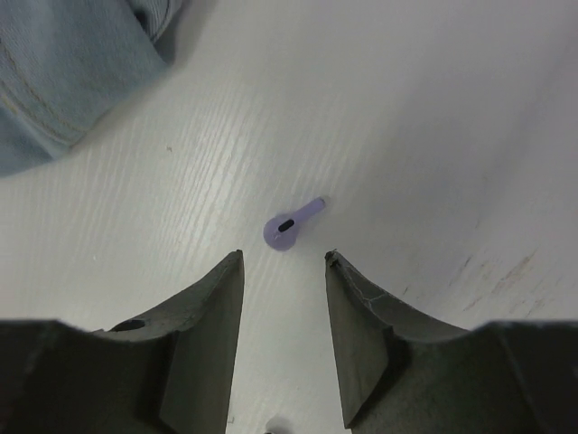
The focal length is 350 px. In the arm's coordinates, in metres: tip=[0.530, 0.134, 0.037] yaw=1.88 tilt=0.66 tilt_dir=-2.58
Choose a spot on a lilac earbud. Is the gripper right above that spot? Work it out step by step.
Lilac earbud: pixel (282, 230)
Spot straight below the gripper: (294, 240)
Error right in the picture: about -0.006 m
Error up in the picture: about 0.005 m
Picture right, in the arm's axes = (cos(yaw), sin(yaw)) = (cos(1.88), sin(1.88)) = (-0.304, 0.953)
Picture up, in the arm's axes = (-sin(yaw), cos(yaw)) = (-0.953, -0.304)
Move = error right * picture right + error up * picture up = -0.006 * (-0.304, 0.953) + 0.005 * (-0.953, -0.304) = (-0.003, -0.007) m
New position = tip + move = (0.530, 0.134) + (-0.003, -0.007) = (0.527, 0.127) m
Length of the move = sqrt((-0.003)^2 + (-0.007)^2) = 0.008 m
Lined up (within 0.02 m)? 0.008 < 0.02, so yes
